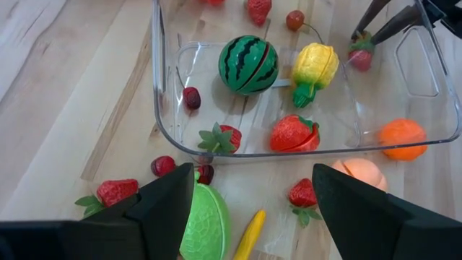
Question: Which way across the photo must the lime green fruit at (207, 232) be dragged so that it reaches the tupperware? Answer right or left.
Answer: right

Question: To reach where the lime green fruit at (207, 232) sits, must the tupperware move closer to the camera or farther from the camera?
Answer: closer

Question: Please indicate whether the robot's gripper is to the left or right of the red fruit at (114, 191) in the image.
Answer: right

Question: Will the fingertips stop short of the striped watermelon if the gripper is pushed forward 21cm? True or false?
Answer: false

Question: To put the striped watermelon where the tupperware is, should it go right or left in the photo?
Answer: right

